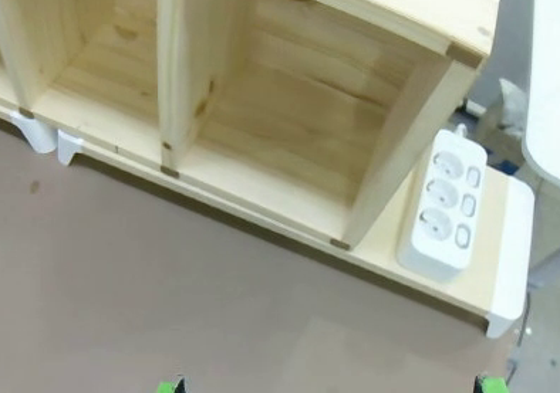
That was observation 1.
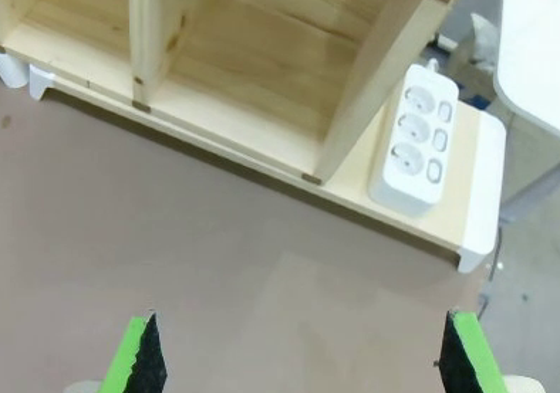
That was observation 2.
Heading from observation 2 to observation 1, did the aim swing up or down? Up
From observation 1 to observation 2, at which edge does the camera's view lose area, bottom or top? Top
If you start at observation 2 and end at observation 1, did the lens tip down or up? Up
